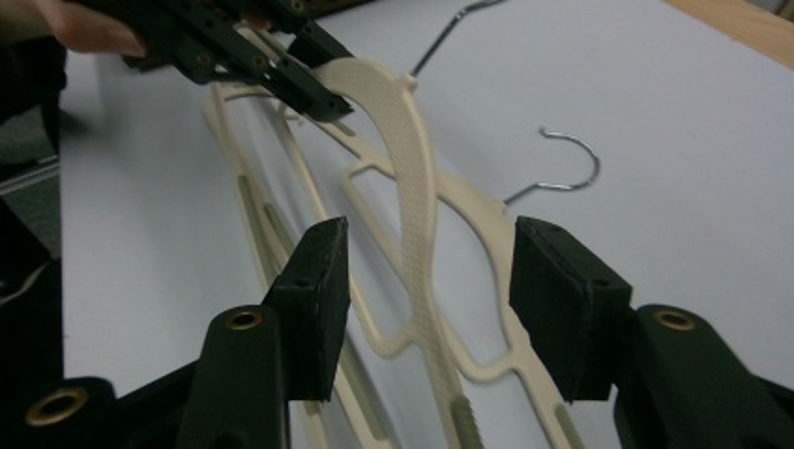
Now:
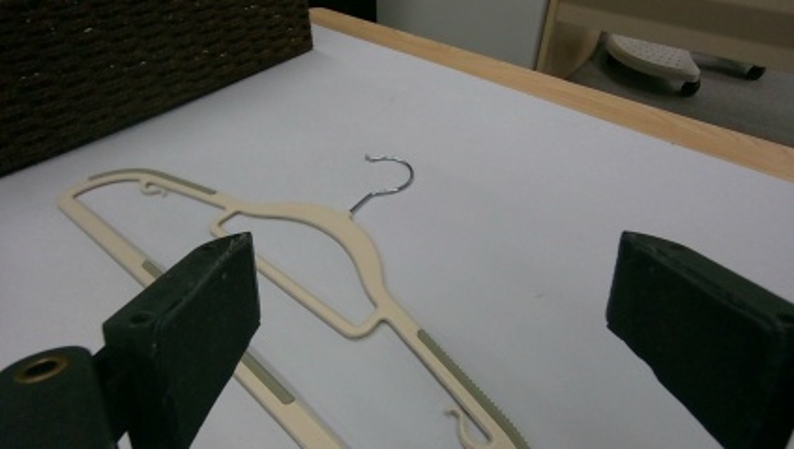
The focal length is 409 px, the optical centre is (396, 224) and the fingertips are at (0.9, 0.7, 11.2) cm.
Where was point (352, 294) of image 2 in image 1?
[484, 320]
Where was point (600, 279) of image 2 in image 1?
out of view
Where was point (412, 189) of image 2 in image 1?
[591, 190]
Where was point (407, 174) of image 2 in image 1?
[590, 168]
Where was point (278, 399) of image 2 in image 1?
[370, 433]
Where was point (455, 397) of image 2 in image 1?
out of view
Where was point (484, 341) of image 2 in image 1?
out of view
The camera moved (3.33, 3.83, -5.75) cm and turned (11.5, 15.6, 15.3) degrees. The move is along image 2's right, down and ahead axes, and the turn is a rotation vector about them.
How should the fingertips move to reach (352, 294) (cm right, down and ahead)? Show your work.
Same point in image 1: (484, 320)
Lens distortion: small
With the camera's turn undone = (484, 320) rotated by (-11.5, -15.6, -15.3) degrees = (408, 394)
Disparity in y = 394 - 294 = 100 px
Pixels from centre = 394 - 224 = 170 px
Depth = (focal length * move down - pixels from centre * move ahead) / disparity = (409 * 3.83 - 170 * (-5.75)) / 100 = (1566.47 - (-977.5)) / 100 = 2543.97 / 100 = 25.4 cm
Right of the camera = (x - centre x) * depth / focal length = (352 - 396) * 25.4 / 409 = -2.7 cm
Down from the camera = (y - centre y) * depth / focal length = (294 - 224) * 25.4 / 409 = 4.3 cm
From the fingertips = (right, down, depth) - fingertips = (-2.7, 4.3, 25.4) - (0.9, 0.7, 11.2) = (-3.6, 3.6, 14.2) cm
Between the fingers? no
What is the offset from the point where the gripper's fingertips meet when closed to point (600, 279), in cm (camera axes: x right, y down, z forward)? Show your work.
Same point in image 1: out of view, so can't triangulate
Depth: about 25.6 cm
Right of the camera = (x - centre x) * depth / focal length = (600 - 396) * 25.6 / 409 = 12.8 cm
Down from the camera = (y - centre y) * depth / focal length = (279 - 224) * 25.6 / 409 = 3.4 cm
From the fingertips = (right, down, depth) - fingertips = (12.8, 3.4, 25.6) - (0.9, 0.7, 11.2) = (11.9, 2.7, 14.4) cm
Between the fingers? no
